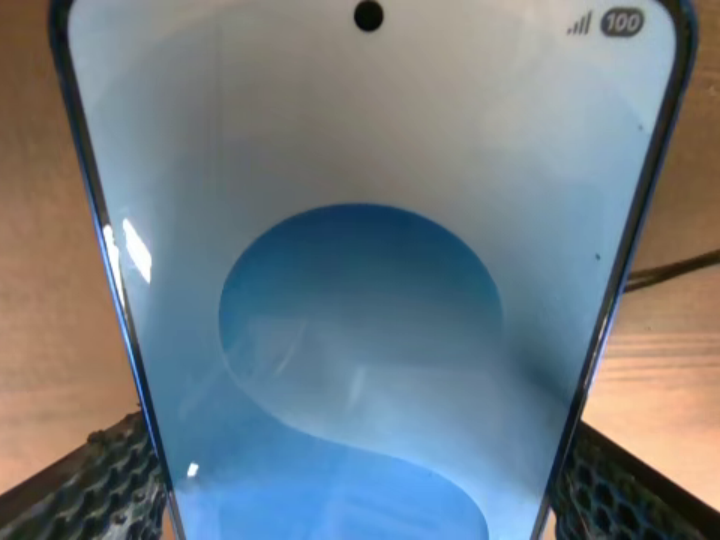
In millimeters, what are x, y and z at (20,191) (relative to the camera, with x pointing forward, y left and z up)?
(174, 121, 28)

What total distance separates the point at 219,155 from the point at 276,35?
0.017m

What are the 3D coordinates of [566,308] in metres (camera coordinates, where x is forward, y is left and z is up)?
(0.072, -0.031, -0.006)

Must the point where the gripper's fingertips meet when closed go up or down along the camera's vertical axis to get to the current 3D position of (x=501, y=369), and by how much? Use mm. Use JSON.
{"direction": "up", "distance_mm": 18}

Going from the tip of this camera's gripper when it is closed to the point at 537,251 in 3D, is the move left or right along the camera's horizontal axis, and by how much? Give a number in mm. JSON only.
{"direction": "right", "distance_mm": 24}

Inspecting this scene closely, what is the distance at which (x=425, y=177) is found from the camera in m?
0.064

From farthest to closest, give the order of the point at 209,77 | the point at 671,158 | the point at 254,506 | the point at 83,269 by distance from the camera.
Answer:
1. the point at 671,158
2. the point at 83,269
3. the point at 254,506
4. the point at 209,77

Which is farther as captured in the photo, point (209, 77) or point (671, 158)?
point (671, 158)

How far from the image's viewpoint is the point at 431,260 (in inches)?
2.72

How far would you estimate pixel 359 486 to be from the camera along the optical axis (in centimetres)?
8.8

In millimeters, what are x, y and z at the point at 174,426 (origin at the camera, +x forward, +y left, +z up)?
(83, 31, -27)

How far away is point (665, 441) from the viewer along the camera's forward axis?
0.349 metres

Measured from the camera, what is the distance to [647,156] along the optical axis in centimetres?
6.2

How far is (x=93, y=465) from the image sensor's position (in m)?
0.071

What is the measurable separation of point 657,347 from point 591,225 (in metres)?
0.283

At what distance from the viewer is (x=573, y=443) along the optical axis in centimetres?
8.5

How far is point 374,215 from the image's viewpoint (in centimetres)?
6.7

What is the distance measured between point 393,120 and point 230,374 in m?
0.046

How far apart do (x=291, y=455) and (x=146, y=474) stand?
0.083 ft

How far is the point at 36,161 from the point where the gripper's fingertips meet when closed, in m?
0.155

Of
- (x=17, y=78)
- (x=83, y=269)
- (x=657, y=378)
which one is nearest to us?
(x=17, y=78)

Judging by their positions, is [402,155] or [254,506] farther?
[254,506]

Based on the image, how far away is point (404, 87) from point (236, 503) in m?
0.078

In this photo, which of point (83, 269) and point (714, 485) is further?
point (714, 485)

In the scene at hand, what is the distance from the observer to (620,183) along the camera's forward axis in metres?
0.064

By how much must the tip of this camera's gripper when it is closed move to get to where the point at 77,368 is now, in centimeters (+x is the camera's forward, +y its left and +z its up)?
(11.5, 12.2, -0.8)

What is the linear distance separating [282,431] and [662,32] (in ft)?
0.256
